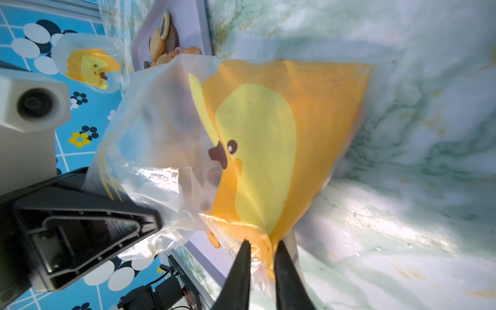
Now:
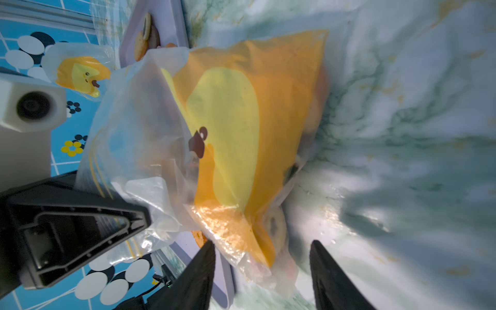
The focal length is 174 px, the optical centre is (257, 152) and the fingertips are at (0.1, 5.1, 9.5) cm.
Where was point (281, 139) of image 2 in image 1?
[317, 165]
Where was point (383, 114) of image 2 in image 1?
[421, 144]
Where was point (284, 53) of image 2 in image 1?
[326, 81]
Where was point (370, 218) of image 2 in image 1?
[399, 237]
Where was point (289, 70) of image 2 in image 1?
[331, 99]
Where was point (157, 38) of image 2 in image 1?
[176, 38]
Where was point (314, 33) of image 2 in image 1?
[359, 66]
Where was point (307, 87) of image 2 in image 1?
[348, 117]
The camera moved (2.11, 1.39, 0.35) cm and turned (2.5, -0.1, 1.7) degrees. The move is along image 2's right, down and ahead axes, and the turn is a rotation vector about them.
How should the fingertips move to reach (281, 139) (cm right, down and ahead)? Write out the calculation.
Same point in image 1: (317, 165)
Lens distortion: small
Without the rotation = (317, 165) rotated by (-2.5, 0.1, -1.7) degrees = (318, 171)
Disparity in x = 318 - 281 = 37 px
Pixels from centre = 318 - 257 = 61 px
Depth = (focal length * move right - pixels from centre * move ahead) / disparity = (174 * 2.11 - 61 * 0.35) / 37 = (367.14 - 21.35) / 37 = 345.79 / 37 = 9.3 cm
Right of the camera = (x - centre x) * depth / focal length = (281 - 257) * 9.3 / 174 = 1.3 cm
Down from the camera = (y - centre y) * depth / focal length = (139 - 152) * 9.3 / 174 = -0.7 cm
Offset = (right, down, depth) - fingertips = (1.3, -0.7, 9.3) - (0.1, 5.1, 9.5) = (1.2, -5.8, -0.2) cm
Would closing now pinch that exact spot? no
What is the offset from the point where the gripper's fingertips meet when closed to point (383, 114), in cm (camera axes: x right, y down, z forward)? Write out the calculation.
Same point in image 1: (421, 144)
Lens distortion: small
Without the rotation = (421, 144) rotated by (-2.5, 0.1, -1.7) degrees = (421, 147)
Disparity in x = 421 - 383 = 38 px
Pixels from centre = 421 - 257 = 164 px
Depth = (focal length * move right - pixels from centre * move ahead) / disparity = (174 * 2.11 - 164 * 0.35) / 38 = (367.14 - 57.4) / 38 = 309.74 / 38 = 8.2 cm
Right of the camera ~ 5.9 cm
Down from the camera ~ -1.6 cm
Offset = (right, down, depth) - fingertips = (5.9, -1.6, 8.2) - (0.1, 5.1, 9.5) = (5.8, -6.7, -1.3) cm
Would closing now pinch that exact spot? no
